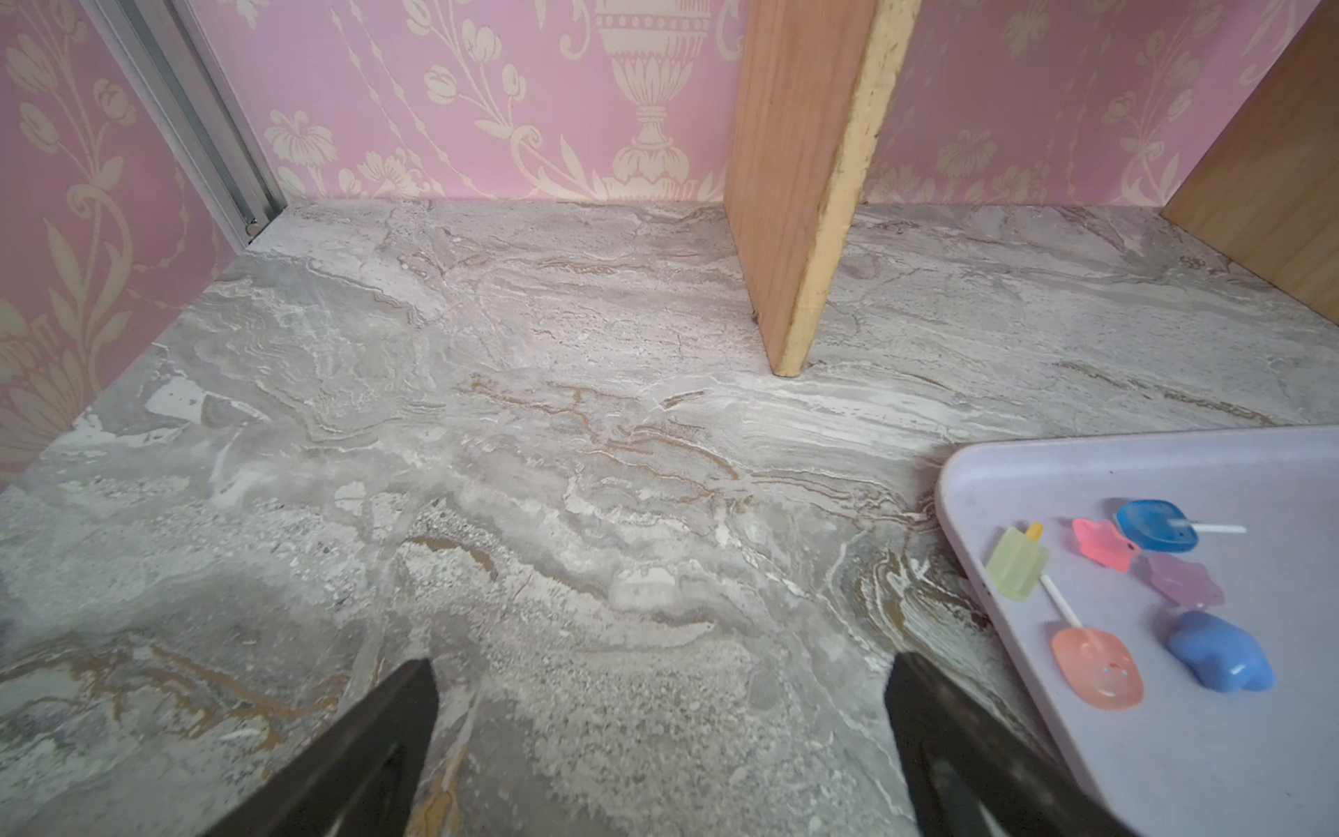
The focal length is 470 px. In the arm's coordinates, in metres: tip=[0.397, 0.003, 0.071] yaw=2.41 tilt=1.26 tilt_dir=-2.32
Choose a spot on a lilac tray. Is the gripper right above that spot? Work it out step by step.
Lilac tray: pixel (1206, 762)
Spot straight below the gripper: (652, 752)
Error right in the image ≈ 0.164 m
Error up in the image ≈ -0.002 m
Image right, in the arm's axes = (cos(yaw), sin(yaw)) = (cos(2.41), sin(2.41)) = (-0.744, 0.668)
Image up, in the arm's axes = (-sin(yaw), cos(yaw)) = (-0.668, -0.744)
Move = error right × image right + error up × image up = 0.164 × (-0.744, 0.668) + (-0.002) × (-0.668, -0.744) = (-0.121, 0.111) m
Target = tip + move = (0.397, 0.003) + (-0.121, 0.111) = (0.276, 0.114) m
Length of the move = √((-0.121)² + 0.111²) = 0.164 m
Lined up (within 0.02 m)? 0.164 ≥ 0.02, so no
